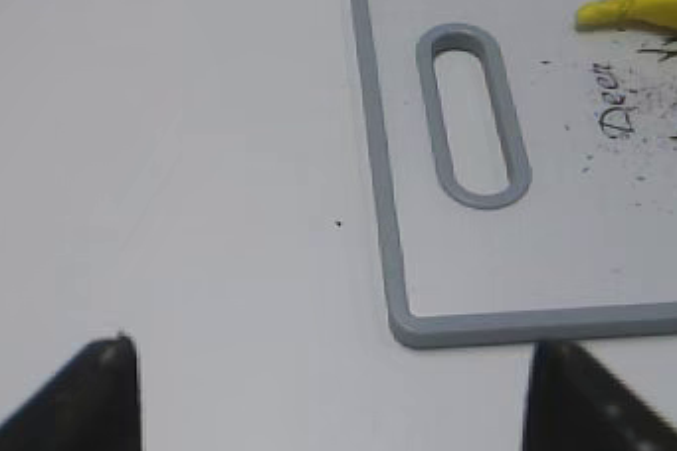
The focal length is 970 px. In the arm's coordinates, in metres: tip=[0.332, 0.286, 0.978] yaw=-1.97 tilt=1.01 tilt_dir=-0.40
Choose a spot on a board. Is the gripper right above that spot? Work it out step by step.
Board: pixel (468, 303)
Where the gripper would land: below the picture
Error right in the picture ~ 0.058 m
Error up in the picture ~ 0.135 m
Picture right, in the arm's axes = (cos(yaw), sin(yaw)) = (cos(-1.97), sin(-1.97)) = (-0.389, -0.921)
Picture up, in the arm's axes = (-sin(yaw), cos(yaw)) = (0.921, -0.389)
Move = error right * picture right + error up * picture up = 0.058 * (-0.389, -0.921) + 0.135 * (0.921, -0.389) = (0.102, -0.106) m
Goal = tip + move = (0.332, 0.286) + (0.102, -0.106) = (0.434, 0.180) m
Length of the move = sqrt(0.102**2 + (-0.106)**2) = 0.147 m
Lined up (within 0.02 m)? 0.147 >= 0.02, so no
